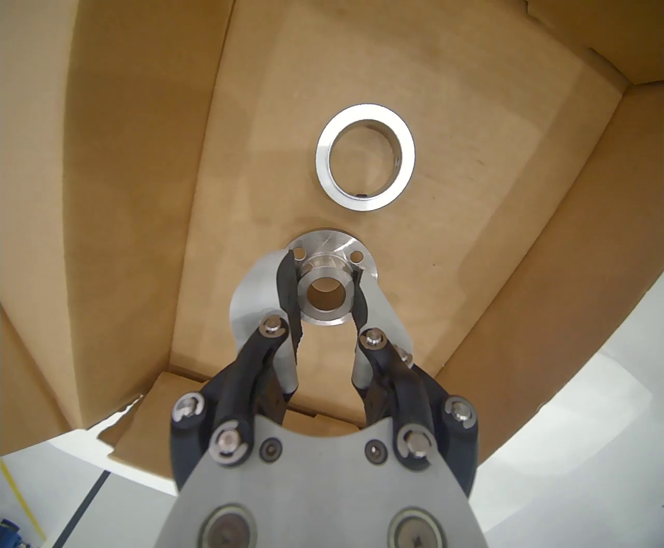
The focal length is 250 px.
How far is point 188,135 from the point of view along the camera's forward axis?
125mm

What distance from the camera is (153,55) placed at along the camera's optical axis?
0.09 meters

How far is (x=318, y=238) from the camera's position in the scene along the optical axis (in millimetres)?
131

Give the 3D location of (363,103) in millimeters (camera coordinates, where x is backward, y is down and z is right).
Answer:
(-123, -89, 20)

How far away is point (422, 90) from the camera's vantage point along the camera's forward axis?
4.69 inches

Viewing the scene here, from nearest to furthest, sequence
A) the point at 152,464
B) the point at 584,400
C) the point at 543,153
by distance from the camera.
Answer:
the point at 543,153
the point at 152,464
the point at 584,400

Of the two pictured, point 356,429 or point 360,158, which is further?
point 356,429

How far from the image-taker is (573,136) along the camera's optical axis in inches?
4.78

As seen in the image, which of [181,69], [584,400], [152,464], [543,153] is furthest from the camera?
[584,400]

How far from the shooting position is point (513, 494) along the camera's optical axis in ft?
0.89

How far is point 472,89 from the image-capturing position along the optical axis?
0.385 feet

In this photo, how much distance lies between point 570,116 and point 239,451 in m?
0.20

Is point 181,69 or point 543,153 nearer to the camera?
point 181,69

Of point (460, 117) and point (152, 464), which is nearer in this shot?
point (460, 117)

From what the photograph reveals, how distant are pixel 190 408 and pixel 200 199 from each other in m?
0.12

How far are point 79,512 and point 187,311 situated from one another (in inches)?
22.55

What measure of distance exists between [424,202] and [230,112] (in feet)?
0.38

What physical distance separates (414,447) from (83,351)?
0.17m

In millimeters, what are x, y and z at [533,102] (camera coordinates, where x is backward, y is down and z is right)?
(-117, -90, 107)

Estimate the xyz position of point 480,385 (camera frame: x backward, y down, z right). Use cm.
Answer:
(-15.3, 6.8, 9.9)

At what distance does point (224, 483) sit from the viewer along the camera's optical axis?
0.05m

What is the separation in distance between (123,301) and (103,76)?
0.11 metres

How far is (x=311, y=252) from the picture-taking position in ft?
0.42
